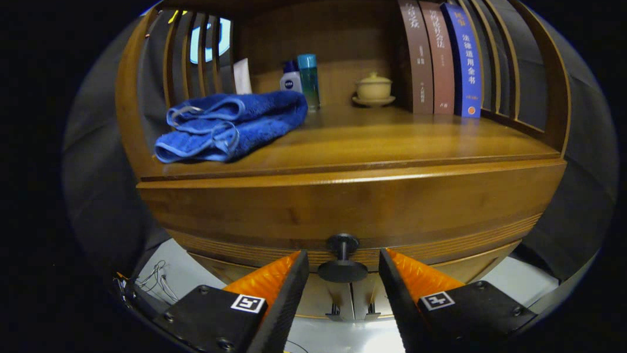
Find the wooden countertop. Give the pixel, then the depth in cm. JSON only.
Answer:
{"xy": [397, 137], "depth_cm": 16.5}

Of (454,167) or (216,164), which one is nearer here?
(454,167)

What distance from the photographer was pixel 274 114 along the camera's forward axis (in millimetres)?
223

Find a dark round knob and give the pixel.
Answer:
[343,256]

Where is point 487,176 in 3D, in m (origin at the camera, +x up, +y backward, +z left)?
(0.000, -0.094, -0.122)

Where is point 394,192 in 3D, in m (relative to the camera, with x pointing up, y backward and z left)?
(-0.011, -0.114, -0.051)

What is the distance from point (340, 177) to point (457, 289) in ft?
0.329

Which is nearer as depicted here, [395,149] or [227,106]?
[395,149]

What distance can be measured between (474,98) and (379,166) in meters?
0.262

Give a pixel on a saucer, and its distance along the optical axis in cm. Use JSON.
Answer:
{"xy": [373, 102], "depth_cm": 32.3}

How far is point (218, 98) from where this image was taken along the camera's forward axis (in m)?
0.265

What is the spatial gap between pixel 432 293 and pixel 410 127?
0.622 ft

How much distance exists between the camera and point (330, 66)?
37.8cm

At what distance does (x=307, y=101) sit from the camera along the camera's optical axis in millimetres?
365

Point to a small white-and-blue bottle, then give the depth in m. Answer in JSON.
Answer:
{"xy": [290, 77], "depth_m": 0.357}

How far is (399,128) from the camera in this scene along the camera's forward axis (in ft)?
0.628

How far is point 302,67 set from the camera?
0.318 metres

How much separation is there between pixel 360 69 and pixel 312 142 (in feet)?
1.057

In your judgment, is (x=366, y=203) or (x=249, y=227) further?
(x=249, y=227)

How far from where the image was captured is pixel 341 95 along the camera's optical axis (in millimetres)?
413

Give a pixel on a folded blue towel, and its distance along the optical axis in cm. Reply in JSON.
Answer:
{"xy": [229, 125], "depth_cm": 16.8}

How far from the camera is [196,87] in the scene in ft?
0.922
